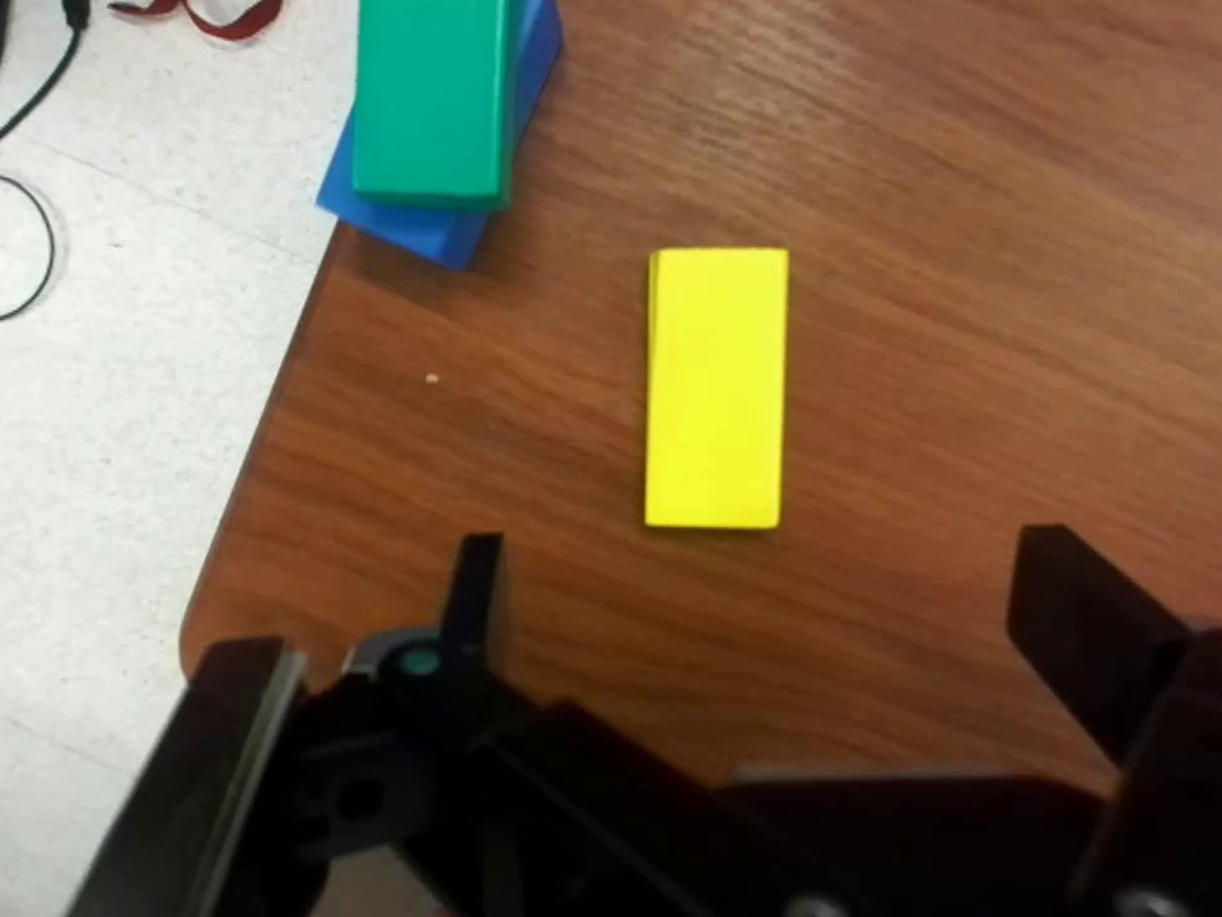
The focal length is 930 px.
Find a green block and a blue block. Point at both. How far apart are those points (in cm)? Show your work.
Green block: at (433, 131), depth ≈ 17.8 cm
Blue block: at (438, 233), depth ≈ 19.3 cm
Gap in the image plane ≈ 1.6 cm
Depth gap = 19.3 - 17.8 = 1.5 cm
Total distance = √(gap in the image plane² + depth gap²) = √(1.6² + 1.5²) = 2.2 cm
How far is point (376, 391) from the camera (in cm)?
23.0
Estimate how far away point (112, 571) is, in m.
1.04
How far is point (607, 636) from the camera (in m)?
0.23
